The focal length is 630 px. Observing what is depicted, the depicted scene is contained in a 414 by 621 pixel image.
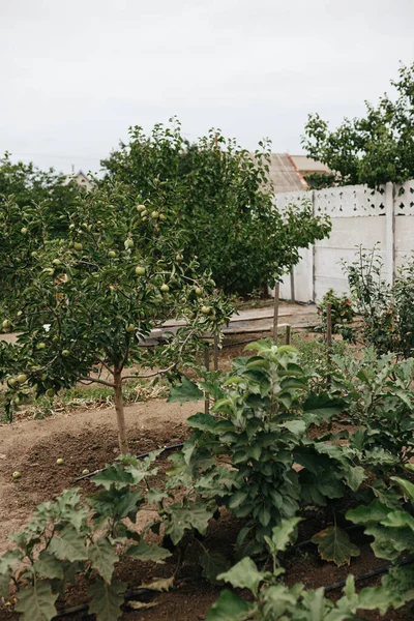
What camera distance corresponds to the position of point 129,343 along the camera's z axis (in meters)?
4.18

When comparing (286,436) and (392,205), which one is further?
(392,205)

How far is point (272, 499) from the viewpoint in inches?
118

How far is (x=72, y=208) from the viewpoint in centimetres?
439

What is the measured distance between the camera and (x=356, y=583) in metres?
3.01

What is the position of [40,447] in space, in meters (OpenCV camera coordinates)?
(-1.39, 1.15, 5.24)

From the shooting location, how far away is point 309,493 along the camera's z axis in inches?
127

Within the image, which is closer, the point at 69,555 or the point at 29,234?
the point at 69,555

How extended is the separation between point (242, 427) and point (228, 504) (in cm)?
40

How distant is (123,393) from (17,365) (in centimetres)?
285

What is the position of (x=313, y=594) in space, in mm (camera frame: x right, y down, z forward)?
(391, 1048, 2314)

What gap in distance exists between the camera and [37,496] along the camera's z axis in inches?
169

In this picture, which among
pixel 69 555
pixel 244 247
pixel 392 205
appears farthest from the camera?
pixel 392 205

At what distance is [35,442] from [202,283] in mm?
2170

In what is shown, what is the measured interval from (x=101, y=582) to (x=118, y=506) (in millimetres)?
335

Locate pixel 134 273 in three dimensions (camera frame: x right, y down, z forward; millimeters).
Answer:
(-460, -231, 3951)

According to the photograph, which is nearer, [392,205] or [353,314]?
[353,314]

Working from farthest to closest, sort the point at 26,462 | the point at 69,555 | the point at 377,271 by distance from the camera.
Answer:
the point at 377,271
the point at 26,462
the point at 69,555

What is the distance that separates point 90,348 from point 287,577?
1846 millimetres

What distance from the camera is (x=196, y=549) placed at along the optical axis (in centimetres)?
339

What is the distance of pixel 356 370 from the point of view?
396 cm

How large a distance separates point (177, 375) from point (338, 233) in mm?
8060

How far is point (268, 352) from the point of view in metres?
3.08
